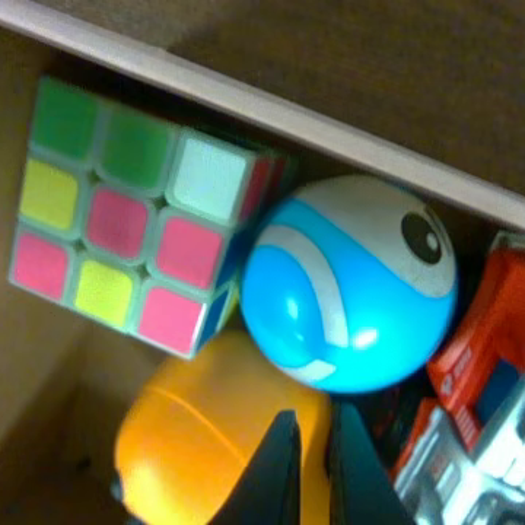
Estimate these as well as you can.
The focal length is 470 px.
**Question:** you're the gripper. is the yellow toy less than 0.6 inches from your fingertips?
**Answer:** No

